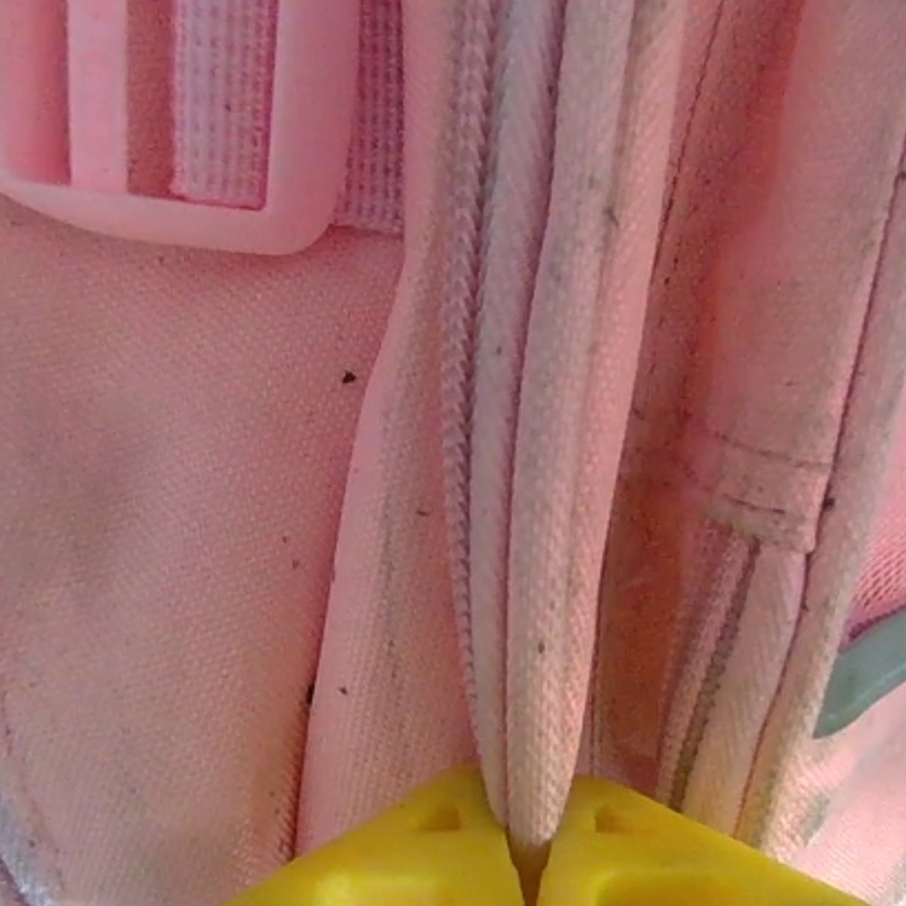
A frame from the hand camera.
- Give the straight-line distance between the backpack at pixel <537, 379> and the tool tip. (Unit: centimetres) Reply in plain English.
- From the fingertips, the distance to the backpack at pixel <537, 379> comes to 4.8 cm.
